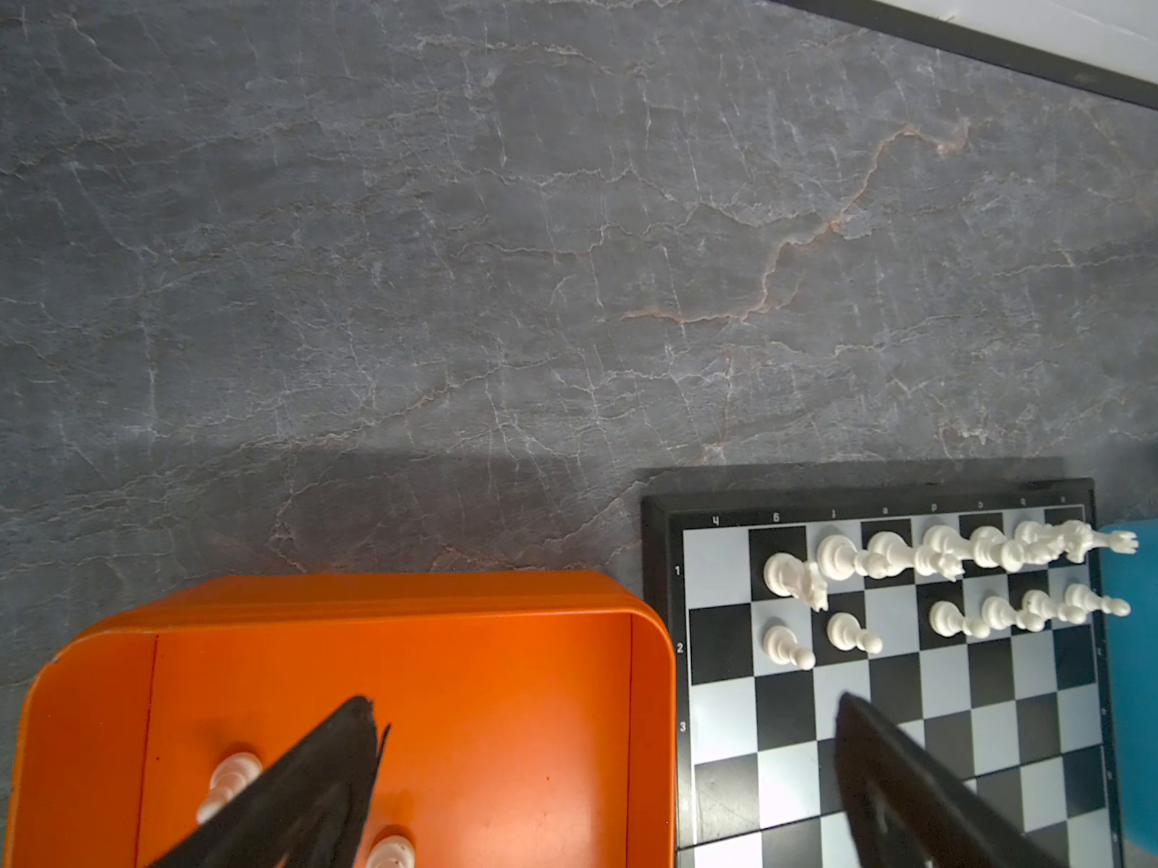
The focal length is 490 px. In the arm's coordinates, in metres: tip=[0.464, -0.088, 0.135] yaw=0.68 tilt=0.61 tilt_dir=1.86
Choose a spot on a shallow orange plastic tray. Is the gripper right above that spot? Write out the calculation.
Shallow orange plastic tray: at (514, 673)
Going straight down, the gripper lands at: (530, 592)
Offset right in the image ≈ -0.007 m
Offset up in the image ≈ -0.031 m
Image right, in the arm's axes = (cos(yaw), sin(yaw)) = (cos(0.68), sin(0.68)) = (0.778, 0.629)
Image up, in the arm's axes = (-sin(yaw), cos(yaw)) = (-0.629, 0.778)
Move = offset right × image right + offset up × image up = -0.007 × (0.778, 0.629) + (-0.031) × (-0.629, 0.778) = (0.014, -0.029) m
Goal = tip + move = (0.464, -0.088) + (0.014, -0.029) = (0.478, -0.117) m
Length of the move = √(0.014² + (-0.029)²) = 0.032 m
Lined up (within 0.02 m)? 0.032 ≥ 0.02, so no
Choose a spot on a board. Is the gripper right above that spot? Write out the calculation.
Board: at (1001, 703)
Going straight down, the gripper lands at: (530, 592)
Offset right in the image ≈ 0.248 m
Offset up in the image ≈ -0.065 m
Image right, in the arm's axes = (cos(yaw), sin(yaw)) = (cos(0.68), sin(0.68)) = (0.778, 0.629)
Image up, in the arm's axes = (-sin(yaw), cos(yaw)) = (-0.629, 0.778)
Move = offset right × image right + offset up × image up = 0.248 × (0.778, 0.629) + (-0.065) × (-0.629, 0.778) = (0.234, 0.105) m
Goal = tip + move = (0.464, -0.088) + (0.234, 0.105) = (0.698, 0.017) m
Length of the move = √(0.234² + 0.105²) = 0.256 m
Lined up (within 0.02 m)? 0.256 ≥ 0.02, so no
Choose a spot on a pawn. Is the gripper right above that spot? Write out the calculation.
Pawn: at (847, 634)
Going straight down, the gripper lands at: (530, 592)
Offset right in the image ≈ 0.144 m
Offset up in the image ≈ -0.021 m
Image right, in the arm's axes = (cos(yaw), sin(yaw)) = (cos(0.68), sin(0.68)) = (0.778, 0.629)
Image up, in the arm's axes = (-sin(yaw), cos(yaw)) = (-0.629, 0.778)
Move = offset right × image right + offset up × image up = 0.144 × (0.778, 0.629) + (-0.021) × (-0.629, 0.778) = (0.125, 0.074) m
Goal = tip + move = (0.464, -0.088) + (0.125, 0.074) = (0.589, -0.014) m
Length of the move = √(0.125² + 0.074²) = 0.145 m
Lined up (within 0.02 m)? 0.145 ≥ 0.02, so no
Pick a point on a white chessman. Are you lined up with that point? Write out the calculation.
White chessman: at (1083, 598)
Going straight down, the gripper lands at: (530, 592)
Offset right in the image ≈ 0.302 m
Offset up in the image ≈ -0.015 m
Image right, in the arm's axes = (cos(yaw), sin(yaw)) = (cos(0.68), sin(0.68)) = (0.778, 0.629)
Image up, in the arm's axes = (-sin(yaw), cos(yaw)) = (-0.629, 0.778)
Move = offset right × image right + offset up × image up = 0.302 × (0.778, 0.629) + (-0.015) × (-0.629, 0.778) = (0.244, 0.178) m
Goal = tip + move = (0.464, -0.088) + (0.244, 0.178) = (0.708, 0.090) m
Length of the move = √(0.244² + 0.178²) = 0.302 m
Lined up (within 0.02 m)? 0.302 ≥ 0.02, so no
